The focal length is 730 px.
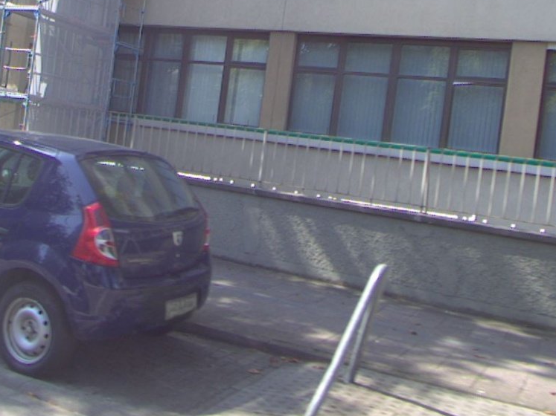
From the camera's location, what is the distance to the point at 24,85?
59.8 feet

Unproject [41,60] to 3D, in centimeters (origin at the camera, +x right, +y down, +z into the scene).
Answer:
(-629, -375, 1867)

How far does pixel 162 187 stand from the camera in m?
5.42

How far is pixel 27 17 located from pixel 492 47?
11.1m

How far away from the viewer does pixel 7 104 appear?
59.6 feet

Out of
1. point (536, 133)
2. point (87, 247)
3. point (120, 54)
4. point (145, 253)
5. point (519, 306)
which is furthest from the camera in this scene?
point (120, 54)

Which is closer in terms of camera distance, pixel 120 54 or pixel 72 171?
pixel 72 171

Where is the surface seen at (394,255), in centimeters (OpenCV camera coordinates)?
(128, 50, 865)

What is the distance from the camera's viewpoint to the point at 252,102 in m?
19.8

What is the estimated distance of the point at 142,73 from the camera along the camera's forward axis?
20.7m

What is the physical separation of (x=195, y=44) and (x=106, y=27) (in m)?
2.82

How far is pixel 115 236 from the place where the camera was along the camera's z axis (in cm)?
464

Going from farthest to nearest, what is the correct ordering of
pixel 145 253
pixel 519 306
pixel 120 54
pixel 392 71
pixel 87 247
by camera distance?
pixel 120 54, pixel 392 71, pixel 519 306, pixel 145 253, pixel 87 247

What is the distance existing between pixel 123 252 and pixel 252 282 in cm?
371

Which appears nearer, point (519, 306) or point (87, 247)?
point (87, 247)

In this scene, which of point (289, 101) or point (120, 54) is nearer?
point (289, 101)

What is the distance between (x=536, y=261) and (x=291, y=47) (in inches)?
467

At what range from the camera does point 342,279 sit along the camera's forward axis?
350 inches

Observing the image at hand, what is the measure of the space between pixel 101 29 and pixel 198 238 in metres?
14.3

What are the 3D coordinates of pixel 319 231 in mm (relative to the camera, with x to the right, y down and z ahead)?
(466, 263, 8993)

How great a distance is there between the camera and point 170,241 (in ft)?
16.7

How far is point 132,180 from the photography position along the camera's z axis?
18.4 ft

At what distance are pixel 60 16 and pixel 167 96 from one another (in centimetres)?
454
